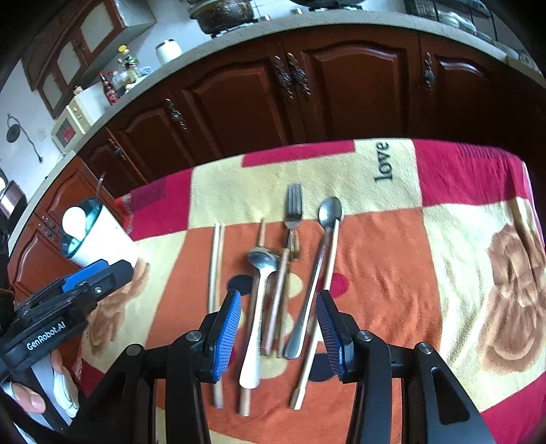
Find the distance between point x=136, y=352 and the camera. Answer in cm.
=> 5.9 centimetres.
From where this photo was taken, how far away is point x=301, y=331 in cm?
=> 18.7 centimetres.
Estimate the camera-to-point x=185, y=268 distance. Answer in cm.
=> 27.7 centimetres.
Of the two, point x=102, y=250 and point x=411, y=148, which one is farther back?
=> Point x=102, y=250.
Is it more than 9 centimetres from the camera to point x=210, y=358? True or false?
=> False.
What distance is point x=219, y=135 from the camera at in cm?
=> 67.2 centimetres.
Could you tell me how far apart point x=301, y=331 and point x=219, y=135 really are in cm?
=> 71.2 centimetres.
